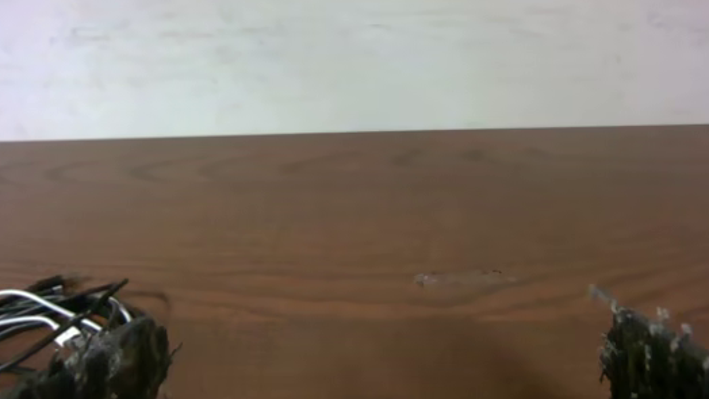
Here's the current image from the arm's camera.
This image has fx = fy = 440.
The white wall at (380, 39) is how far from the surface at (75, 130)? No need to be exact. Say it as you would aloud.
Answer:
forty-six centimetres
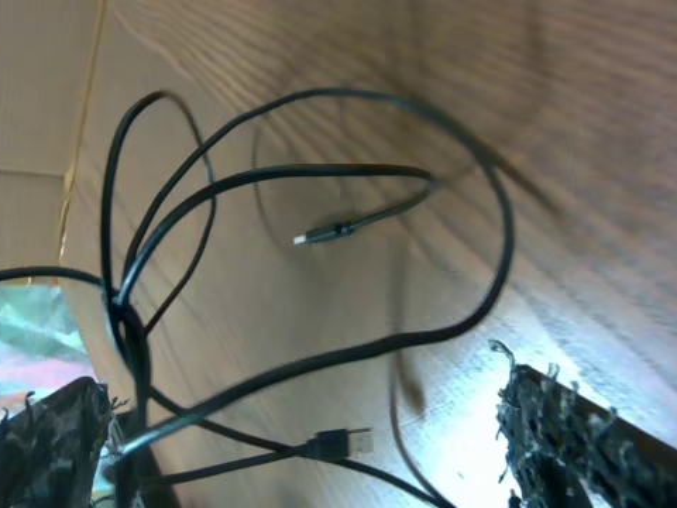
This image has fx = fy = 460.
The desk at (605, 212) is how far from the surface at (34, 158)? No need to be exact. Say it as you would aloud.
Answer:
seventy-three centimetres
